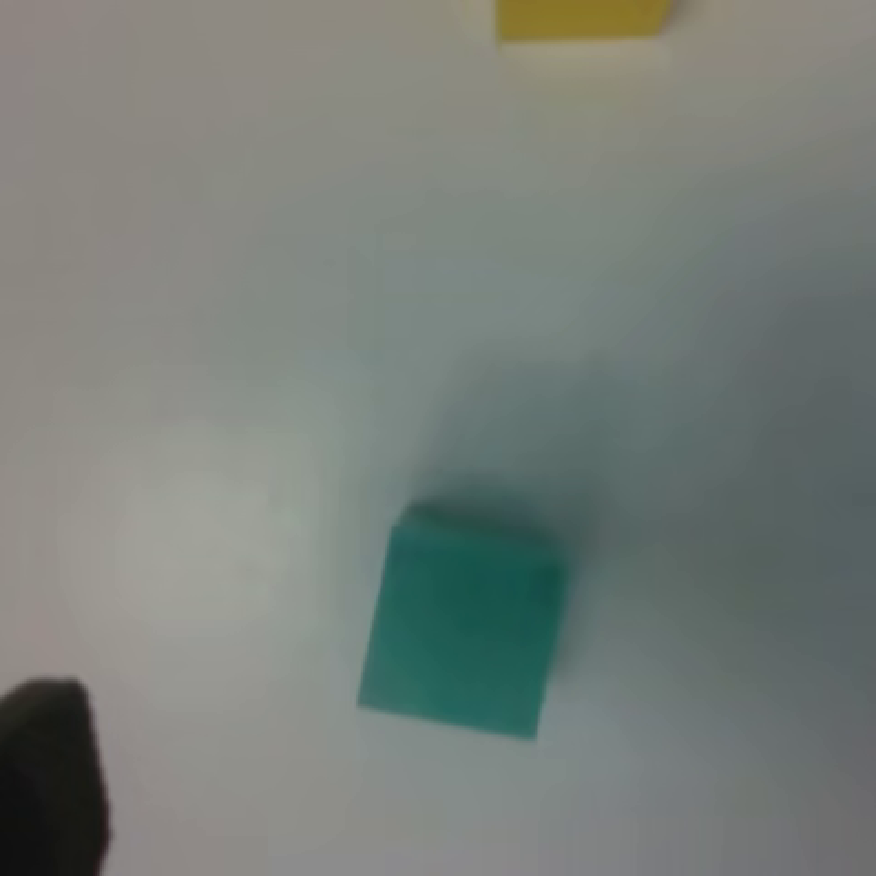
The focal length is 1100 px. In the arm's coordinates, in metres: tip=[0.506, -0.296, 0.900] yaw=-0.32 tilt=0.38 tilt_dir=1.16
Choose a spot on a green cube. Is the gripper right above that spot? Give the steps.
Green cube: pixel (464, 623)
Where the gripper would land: (499, 580)
Gap right in the picture ≈ -0.007 m
Gap up in the picture ≈ -0.010 m
Picture right, in the arm's axes = (cos(yaw), sin(yaw)) = (cos(-0.32), sin(-0.32)) = (0.949, -0.315)
Picture up, in the arm's axes = (-sin(yaw), cos(yaw)) = (0.315, 0.949)
Move = gap right × picture right + gap up × picture up = -0.007 × (0.949, -0.315) + (-0.010) × (0.315, 0.949) = (-0.010, -0.007) m
Goal = tip + move = (0.506, -0.296) + (-0.010, -0.007) = (0.496, -0.303) m
Length of the move = √((-0.010)² + (-0.007)²) = 0.012 m
Lined up (within 0.02 m)? 0.012 < 0.02, so yes
